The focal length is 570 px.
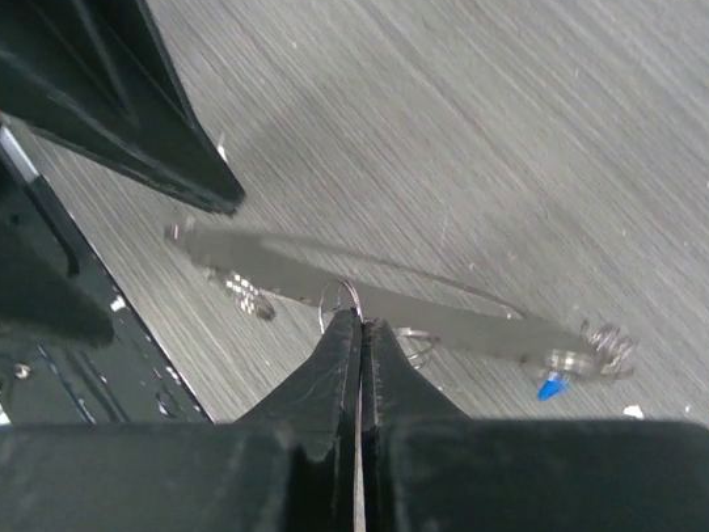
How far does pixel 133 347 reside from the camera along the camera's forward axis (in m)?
0.348

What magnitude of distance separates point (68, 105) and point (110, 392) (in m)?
0.252

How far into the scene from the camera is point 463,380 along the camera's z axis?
31.5 cm

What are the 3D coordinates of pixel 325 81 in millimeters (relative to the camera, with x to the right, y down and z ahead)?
(-17, -113, 346)

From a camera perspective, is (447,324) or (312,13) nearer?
(447,324)

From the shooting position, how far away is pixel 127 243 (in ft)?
1.168

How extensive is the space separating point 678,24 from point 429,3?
14.4 cm

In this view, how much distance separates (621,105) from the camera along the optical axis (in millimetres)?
316

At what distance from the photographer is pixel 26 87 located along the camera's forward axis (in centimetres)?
13.1

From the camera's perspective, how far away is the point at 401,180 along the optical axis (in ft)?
1.090

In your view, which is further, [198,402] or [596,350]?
[198,402]

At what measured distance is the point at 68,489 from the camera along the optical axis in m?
0.033

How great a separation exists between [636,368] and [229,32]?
31.4cm

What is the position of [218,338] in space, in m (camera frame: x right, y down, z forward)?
(-0.081, 0.043, 0.340)

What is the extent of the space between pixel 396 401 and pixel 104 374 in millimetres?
308

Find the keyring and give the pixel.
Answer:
(346,294)

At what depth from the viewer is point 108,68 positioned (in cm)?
15.4
